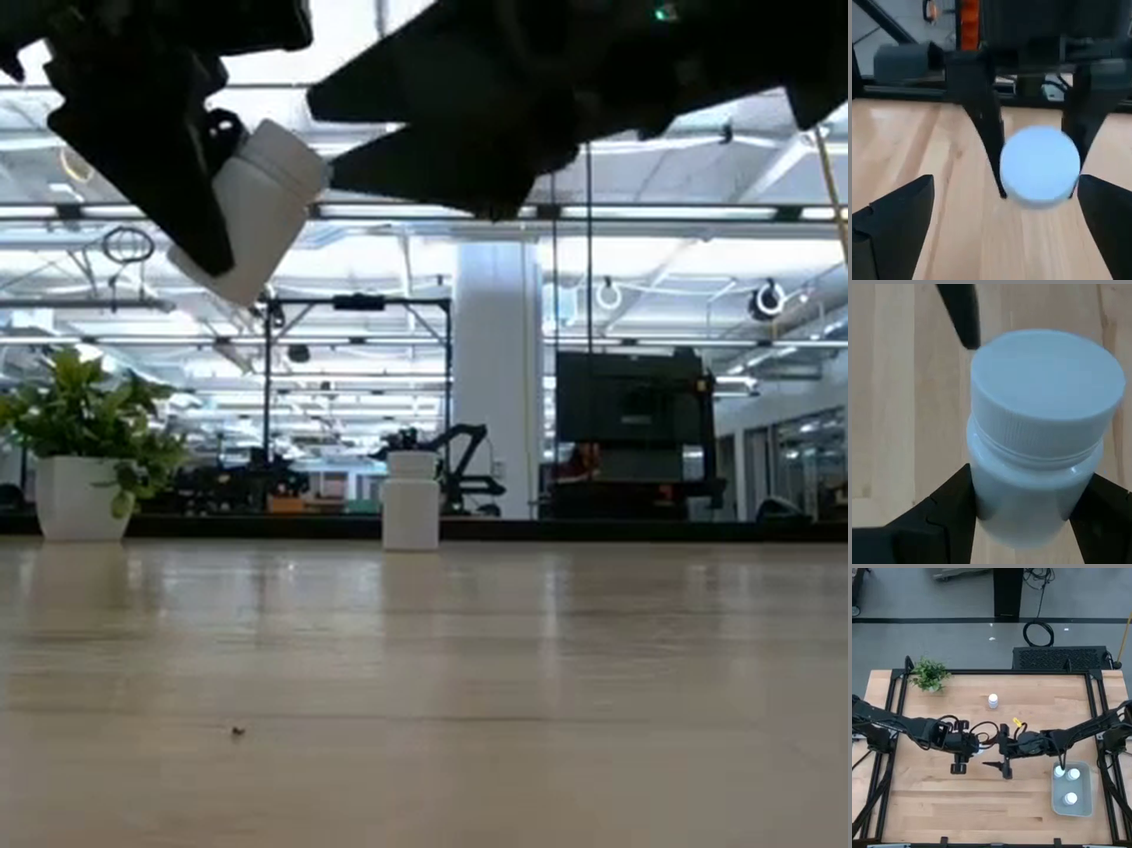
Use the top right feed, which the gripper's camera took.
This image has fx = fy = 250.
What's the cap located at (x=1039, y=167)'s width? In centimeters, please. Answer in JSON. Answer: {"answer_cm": 3.5}
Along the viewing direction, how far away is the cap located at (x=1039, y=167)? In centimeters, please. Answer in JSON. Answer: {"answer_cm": 11.1}
